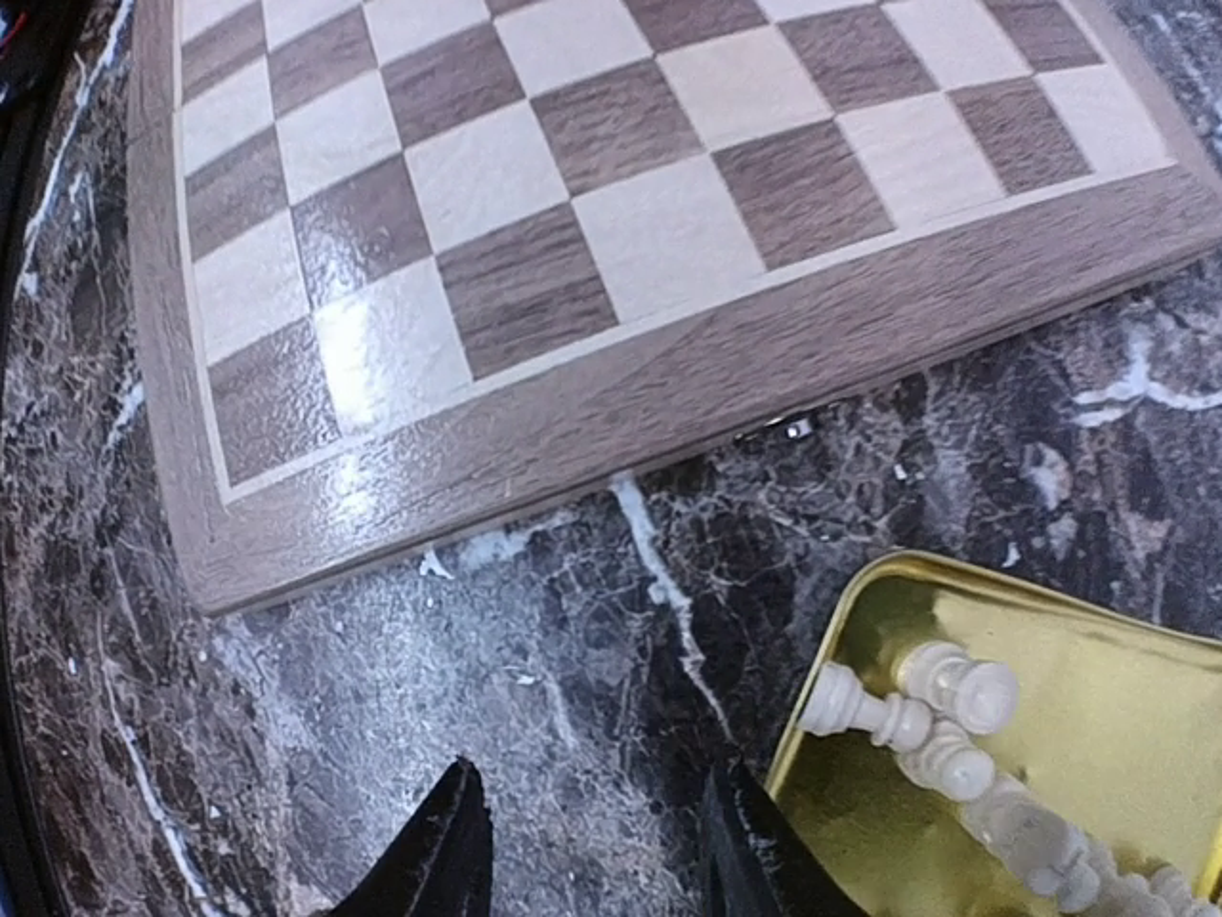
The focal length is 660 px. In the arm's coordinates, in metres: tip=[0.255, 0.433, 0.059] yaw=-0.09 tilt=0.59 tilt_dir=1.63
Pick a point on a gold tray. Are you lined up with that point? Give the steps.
Gold tray: at (1089, 767)
Where the gripper would land: (617, 720)
Gap right in the picture ≈ 0.122 m
Gap up in the picture ≈ -0.023 m
Picture right, in the arm's axes = (cos(yaw), sin(yaw)) = (cos(-0.09), sin(-0.09)) = (0.996, -0.090)
Picture up, in the arm's axes = (-sin(yaw), cos(yaw)) = (0.090, 0.996)
Move = gap right × picture right + gap up × picture up = 0.122 × (0.996, -0.090) + (-0.023) × (0.090, 0.996) = (0.119, -0.034) m
Target = tip + move = (0.255, 0.433) + (0.119, -0.034) = (0.374, 0.399) m
Distance to move = √(0.119² + (-0.034)²) = 0.124 m
Lined up (within 0.02 m)? 0.124 ≥ 0.02, so no
